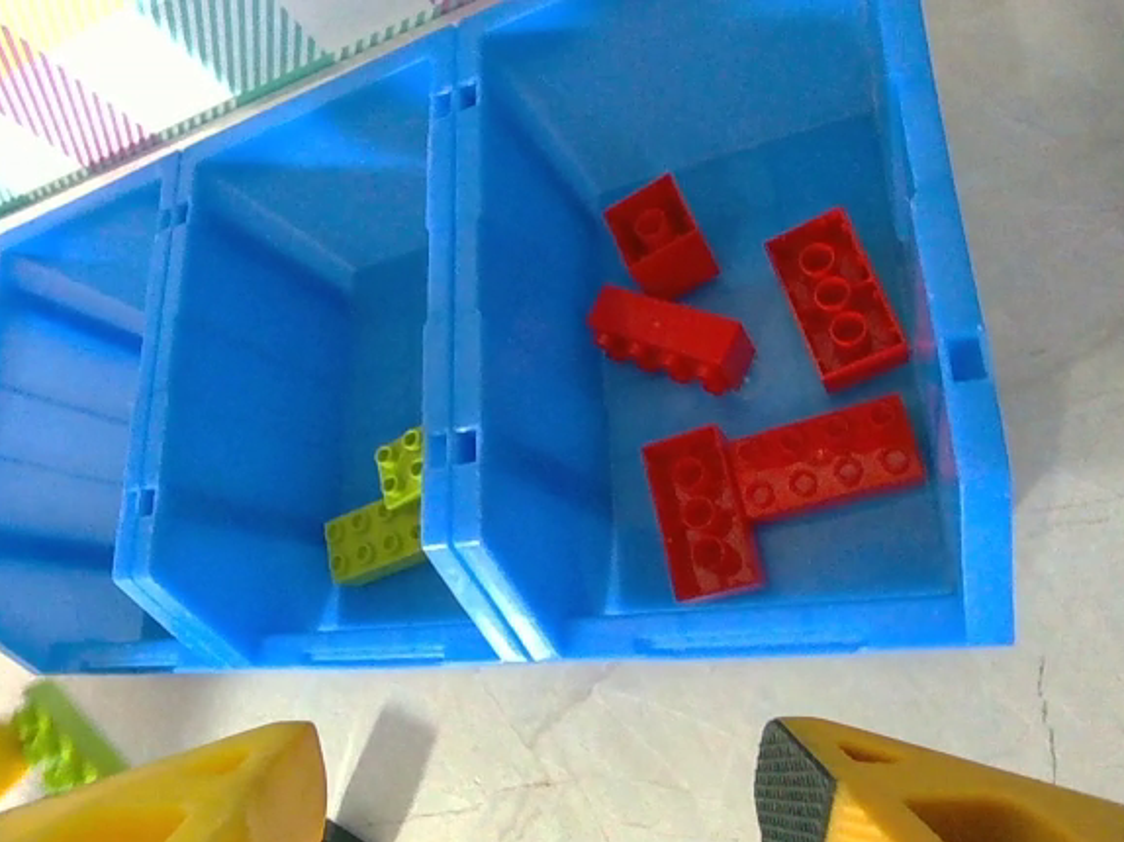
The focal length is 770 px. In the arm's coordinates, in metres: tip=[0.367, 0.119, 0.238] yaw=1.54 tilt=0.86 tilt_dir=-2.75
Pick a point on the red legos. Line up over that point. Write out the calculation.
Red legos: at (774, 480)
Spot straight below the gripper: (801, 724)
Error right in the picture: about 0.003 m
Error up in the picture: about 0.088 m
Picture right, in the arm's axes = (cos(yaw), sin(yaw)) = (cos(1.54), sin(1.54)) = (0.031, 1.000)
Picture up, in the arm's axes = (-sin(yaw), cos(yaw)) = (-1.000, 0.031)
Move = error right * picture right + error up * picture up = 0.003 * (0.031, 1.000) + 0.088 * (-1.000, 0.031) = (-0.088, 0.006) m
New position = tip + move = (0.367, 0.119) + (-0.088, 0.006) = (0.279, 0.125) m
Length of the move = sqrt((-0.088)^2 + 0.006^2) = 0.088 m
Lined up before the move (within 0.02 m)? 0.088 >= 0.02, so no
